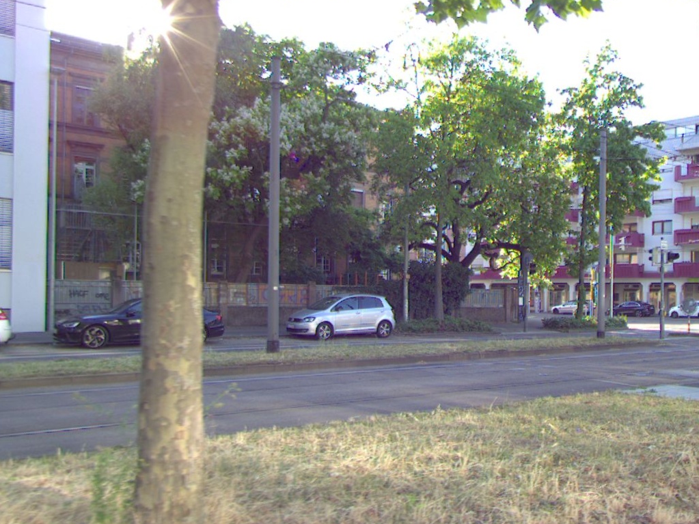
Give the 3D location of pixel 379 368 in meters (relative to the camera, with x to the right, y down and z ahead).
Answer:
(0.61, 2.01, 13.16)

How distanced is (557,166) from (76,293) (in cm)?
2196

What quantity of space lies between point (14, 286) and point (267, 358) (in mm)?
13922

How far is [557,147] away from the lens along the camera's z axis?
111 ft

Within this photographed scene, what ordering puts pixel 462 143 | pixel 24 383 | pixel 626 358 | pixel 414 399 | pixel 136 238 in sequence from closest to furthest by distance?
pixel 136 238 → pixel 414 399 → pixel 24 383 → pixel 626 358 → pixel 462 143

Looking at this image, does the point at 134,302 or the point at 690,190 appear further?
the point at 690,190

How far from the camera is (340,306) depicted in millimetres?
24124

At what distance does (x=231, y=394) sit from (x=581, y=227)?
2596 cm

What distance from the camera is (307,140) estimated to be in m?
27.3

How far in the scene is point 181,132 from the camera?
2978mm

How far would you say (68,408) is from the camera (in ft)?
29.7

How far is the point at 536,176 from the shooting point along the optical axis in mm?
30260

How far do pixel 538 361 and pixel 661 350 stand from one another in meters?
4.75

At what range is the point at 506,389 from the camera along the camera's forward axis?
1020cm

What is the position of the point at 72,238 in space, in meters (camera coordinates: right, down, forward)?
(-16.01, -1.31, 41.73)

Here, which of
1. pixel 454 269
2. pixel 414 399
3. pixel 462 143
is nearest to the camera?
pixel 414 399

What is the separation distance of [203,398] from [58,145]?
37.1 m

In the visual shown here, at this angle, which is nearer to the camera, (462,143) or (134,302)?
(134,302)

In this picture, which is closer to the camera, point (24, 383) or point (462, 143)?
point (24, 383)

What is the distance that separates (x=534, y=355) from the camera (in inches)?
615

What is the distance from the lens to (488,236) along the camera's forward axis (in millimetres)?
36060

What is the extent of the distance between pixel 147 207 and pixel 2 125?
23.7 metres

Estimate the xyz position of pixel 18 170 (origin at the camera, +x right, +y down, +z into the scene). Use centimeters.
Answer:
(-1080, -288, 2390)
